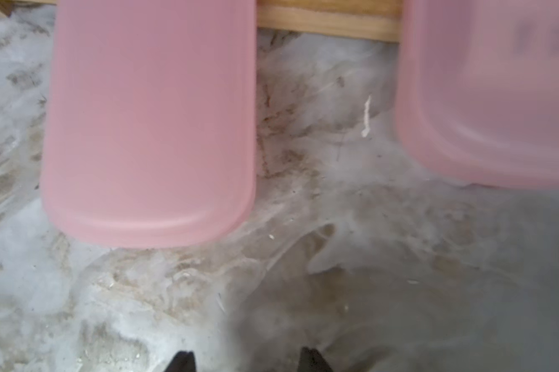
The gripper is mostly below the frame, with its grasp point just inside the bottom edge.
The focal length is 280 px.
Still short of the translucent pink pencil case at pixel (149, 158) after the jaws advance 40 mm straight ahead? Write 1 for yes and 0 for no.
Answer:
0
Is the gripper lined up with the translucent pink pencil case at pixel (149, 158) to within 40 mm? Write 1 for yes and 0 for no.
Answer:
0
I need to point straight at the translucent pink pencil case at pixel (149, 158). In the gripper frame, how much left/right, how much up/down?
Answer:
33 mm left / 59 mm up
